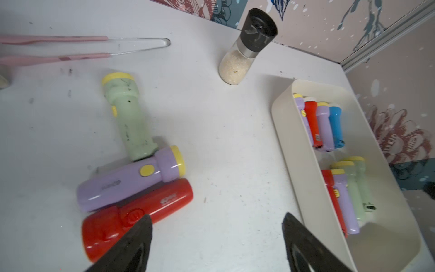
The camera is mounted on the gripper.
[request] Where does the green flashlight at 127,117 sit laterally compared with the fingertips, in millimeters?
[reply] 122 mm left
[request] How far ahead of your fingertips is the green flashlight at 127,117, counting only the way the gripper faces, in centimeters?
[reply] approx. 13.4 cm
